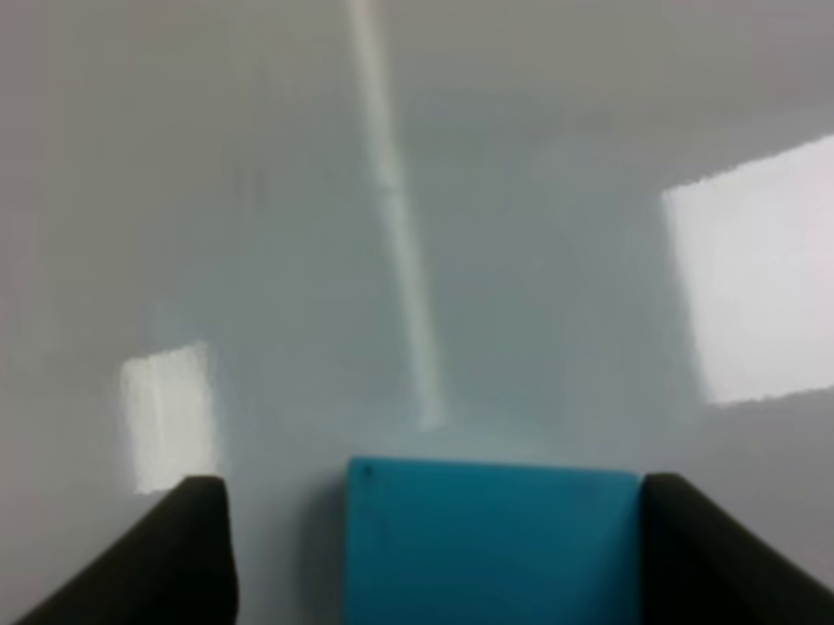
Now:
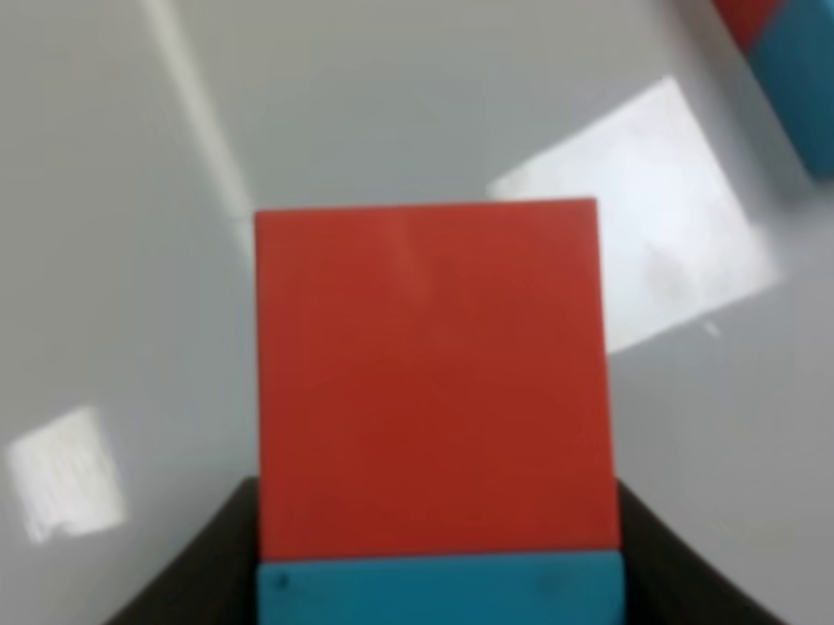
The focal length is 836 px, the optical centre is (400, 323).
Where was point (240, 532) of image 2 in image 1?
on the gripper
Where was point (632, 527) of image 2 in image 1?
on the gripper
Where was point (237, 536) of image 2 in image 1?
on the gripper
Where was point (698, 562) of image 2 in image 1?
on the gripper
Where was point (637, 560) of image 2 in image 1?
on the gripper
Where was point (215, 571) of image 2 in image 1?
on the gripper
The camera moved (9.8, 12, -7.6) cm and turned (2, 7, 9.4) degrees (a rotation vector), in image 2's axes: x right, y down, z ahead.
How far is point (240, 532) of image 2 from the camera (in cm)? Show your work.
In image 1: it moves with the camera, so can't triangulate
Depth ≈ 10.9 cm
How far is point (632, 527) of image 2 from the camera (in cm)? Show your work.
In image 1: it moves with the camera, so can't triangulate
Depth ≈ 10.8 cm
